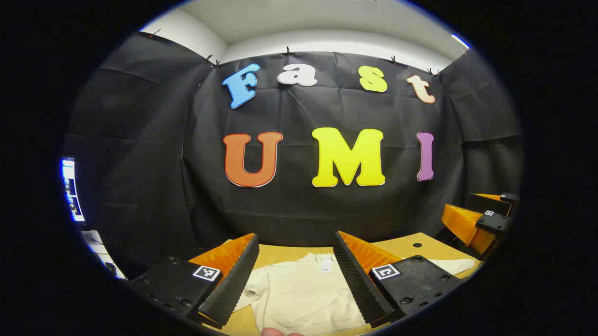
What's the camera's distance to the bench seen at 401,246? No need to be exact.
Close to 51 centimetres.

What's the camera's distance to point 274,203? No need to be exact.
Close to 66 centimetres.

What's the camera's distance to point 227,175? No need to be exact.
Close to 68 centimetres.

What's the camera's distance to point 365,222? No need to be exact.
Close to 63 centimetres.

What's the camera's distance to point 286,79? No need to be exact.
Close to 70 centimetres.

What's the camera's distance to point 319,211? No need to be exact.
Close to 65 centimetres.

